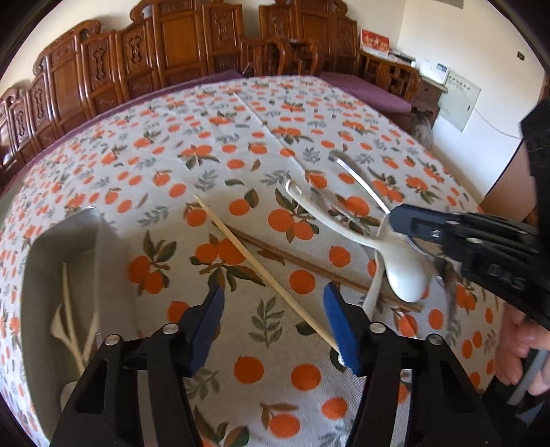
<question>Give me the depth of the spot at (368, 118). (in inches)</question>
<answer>14.4 in from the camera.</answer>
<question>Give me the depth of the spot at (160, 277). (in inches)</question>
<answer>6.3 in from the camera.</answer>
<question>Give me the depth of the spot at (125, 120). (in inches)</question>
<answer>13.7 in from the camera.</answer>
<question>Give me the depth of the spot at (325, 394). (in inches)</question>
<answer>4.6 in from the camera.</answer>
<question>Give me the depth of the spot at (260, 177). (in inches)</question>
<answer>9.1 in from the camera.</answer>
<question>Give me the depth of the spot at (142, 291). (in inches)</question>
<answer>6.0 in from the camera.</answer>
